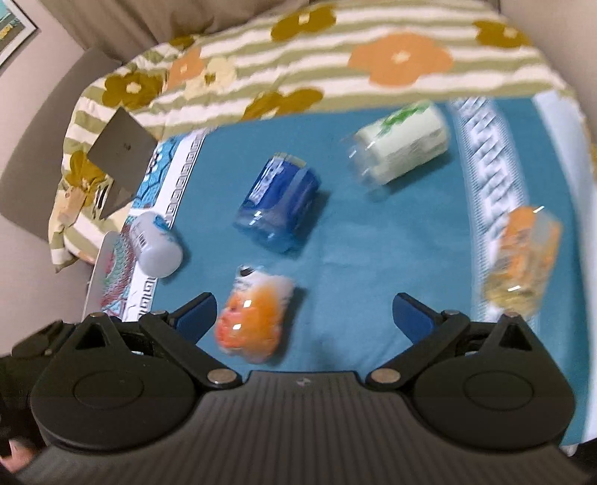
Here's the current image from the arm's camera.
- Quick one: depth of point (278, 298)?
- Roughly 9.6in from the viewpoint.
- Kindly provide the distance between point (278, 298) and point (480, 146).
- I get 11.2in.
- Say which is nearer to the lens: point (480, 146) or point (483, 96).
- Point (480, 146) is the nearer one.
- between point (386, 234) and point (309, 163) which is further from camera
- Point (309, 163) lies farther out.
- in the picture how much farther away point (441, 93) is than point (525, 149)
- 11.2in farther.
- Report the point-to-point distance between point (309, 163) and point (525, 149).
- It's about 11.1in.
